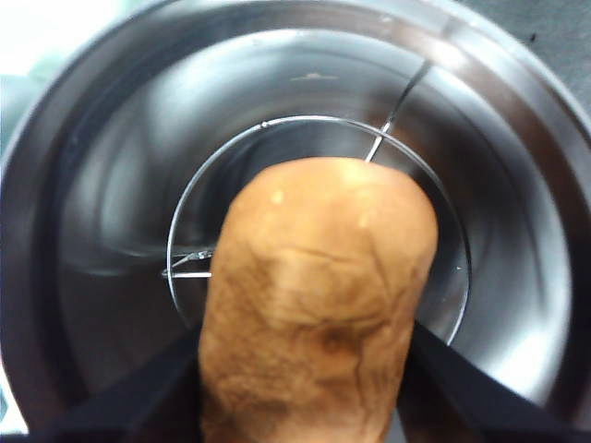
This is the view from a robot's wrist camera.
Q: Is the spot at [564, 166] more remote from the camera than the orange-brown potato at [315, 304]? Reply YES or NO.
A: YES
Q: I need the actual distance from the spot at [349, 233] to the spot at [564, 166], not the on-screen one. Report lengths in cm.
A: 8
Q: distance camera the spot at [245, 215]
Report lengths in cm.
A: 9
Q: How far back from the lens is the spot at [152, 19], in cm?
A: 12
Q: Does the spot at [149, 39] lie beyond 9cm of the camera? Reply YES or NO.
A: YES
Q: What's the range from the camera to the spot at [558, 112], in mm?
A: 121
